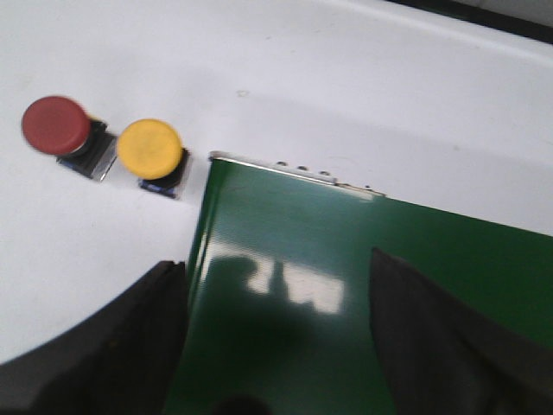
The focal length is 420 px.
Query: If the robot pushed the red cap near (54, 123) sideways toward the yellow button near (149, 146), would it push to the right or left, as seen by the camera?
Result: right
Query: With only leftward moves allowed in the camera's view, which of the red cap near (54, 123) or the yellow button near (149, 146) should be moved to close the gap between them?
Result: the yellow button
